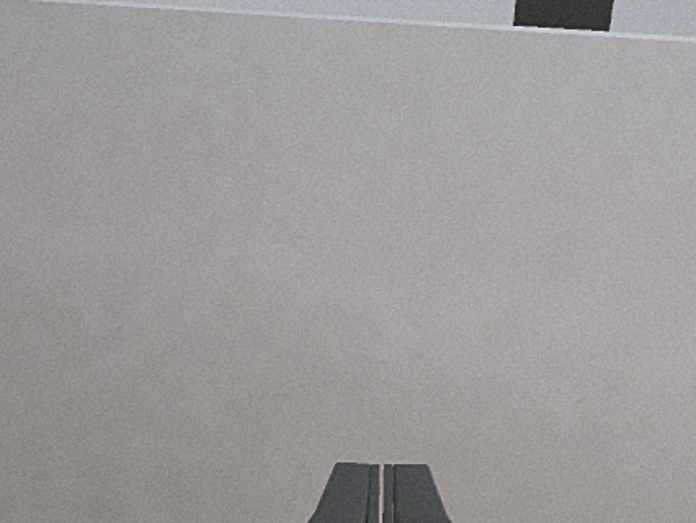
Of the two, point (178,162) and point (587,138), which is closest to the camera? point (587,138)
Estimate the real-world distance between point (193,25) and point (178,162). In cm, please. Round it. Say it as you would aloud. eleven centimetres
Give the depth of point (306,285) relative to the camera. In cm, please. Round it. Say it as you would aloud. fifty-six centimetres
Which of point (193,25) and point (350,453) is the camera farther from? point (350,453)
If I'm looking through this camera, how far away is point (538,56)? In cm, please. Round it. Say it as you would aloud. forty-two centimetres
